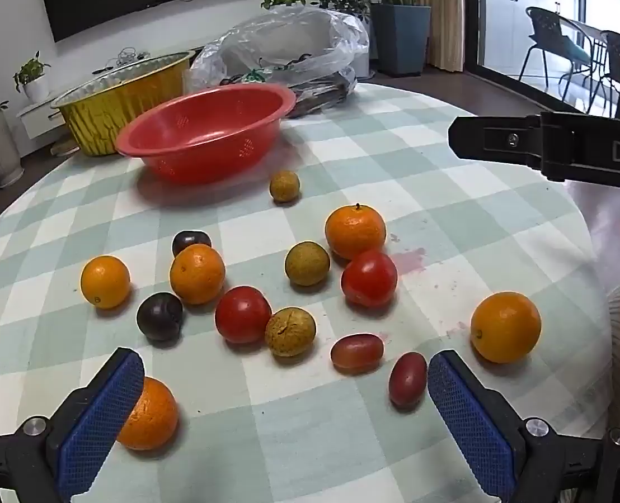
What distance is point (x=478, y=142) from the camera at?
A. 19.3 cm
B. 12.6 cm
B
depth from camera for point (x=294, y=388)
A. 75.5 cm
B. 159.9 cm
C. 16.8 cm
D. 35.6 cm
C
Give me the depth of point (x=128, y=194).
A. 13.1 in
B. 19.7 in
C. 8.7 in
A
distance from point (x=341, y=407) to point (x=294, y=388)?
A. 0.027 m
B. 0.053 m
A
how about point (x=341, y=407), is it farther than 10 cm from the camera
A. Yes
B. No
A
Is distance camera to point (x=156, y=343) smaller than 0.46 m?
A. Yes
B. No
A
